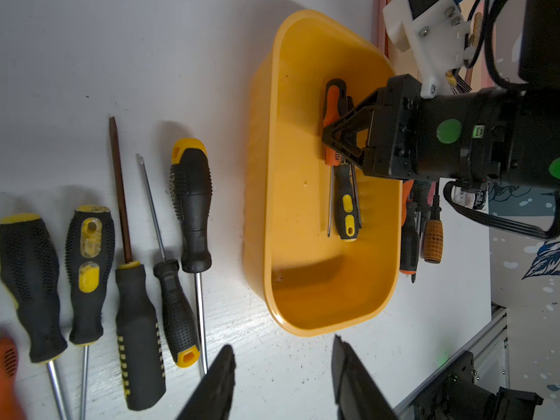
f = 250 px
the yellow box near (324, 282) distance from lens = 11.3 inches
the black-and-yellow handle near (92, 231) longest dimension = 3.3 inches
